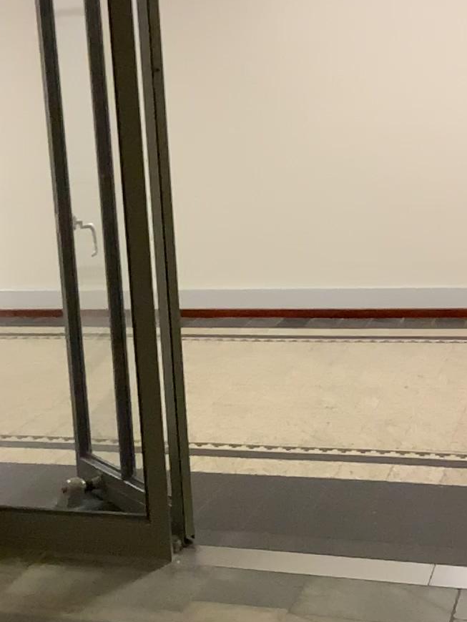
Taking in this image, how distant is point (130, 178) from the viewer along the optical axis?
11.4ft

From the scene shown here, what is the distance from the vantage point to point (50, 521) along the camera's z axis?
3904mm

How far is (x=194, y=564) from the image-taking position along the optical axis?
3.67 m

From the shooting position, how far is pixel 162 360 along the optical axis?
11.8ft
